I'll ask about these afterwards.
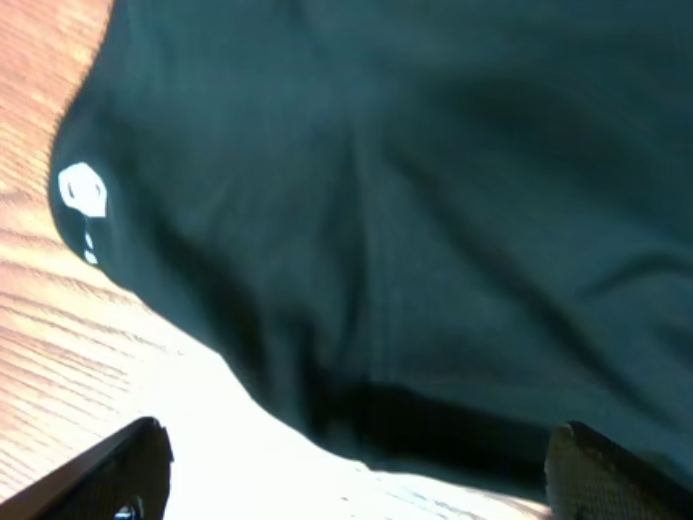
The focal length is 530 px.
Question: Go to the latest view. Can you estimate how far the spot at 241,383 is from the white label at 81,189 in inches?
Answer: Straight-line distance, the white label at 81,189 to the spot at 241,383: 4.0 in.

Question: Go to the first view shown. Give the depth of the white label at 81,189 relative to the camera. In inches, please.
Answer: The estimated depth of the white label at 81,189 from the camera is 8.3 in.

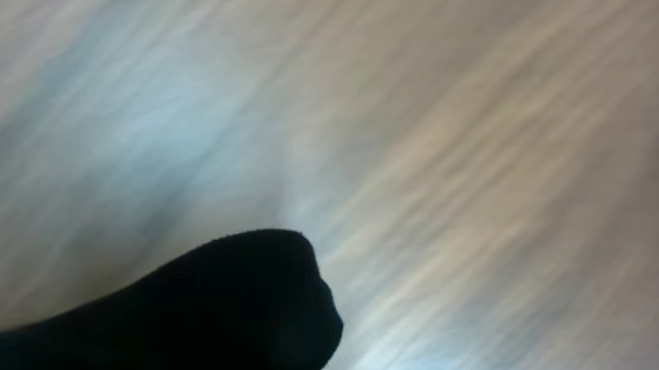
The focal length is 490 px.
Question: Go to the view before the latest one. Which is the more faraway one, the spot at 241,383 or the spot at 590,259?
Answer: Of the spot at 241,383 and the spot at 590,259, the one sitting further away is the spot at 241,383.

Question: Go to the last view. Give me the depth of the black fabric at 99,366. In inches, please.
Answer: The black fabric at 99,366 lies at roughly 5.7 in from the camera.

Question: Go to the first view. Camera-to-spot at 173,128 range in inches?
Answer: The camera depth at the spot at 173,128 is 7.8 in.

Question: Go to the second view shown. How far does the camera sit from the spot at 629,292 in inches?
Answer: Measured from the camera, the spot at 629,292 is 7.8 in away.

